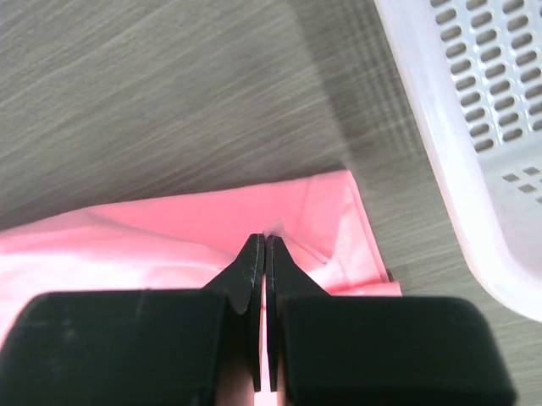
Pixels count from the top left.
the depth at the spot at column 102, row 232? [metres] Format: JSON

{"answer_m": 0.252}

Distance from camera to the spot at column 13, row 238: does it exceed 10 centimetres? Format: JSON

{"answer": true}

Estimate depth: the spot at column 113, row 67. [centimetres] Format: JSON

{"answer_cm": 22.5}

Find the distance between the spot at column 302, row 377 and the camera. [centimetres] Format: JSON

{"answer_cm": 3.1}

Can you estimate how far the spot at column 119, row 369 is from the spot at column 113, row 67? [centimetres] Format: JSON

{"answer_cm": 24.2}

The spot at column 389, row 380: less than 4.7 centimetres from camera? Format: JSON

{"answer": true}

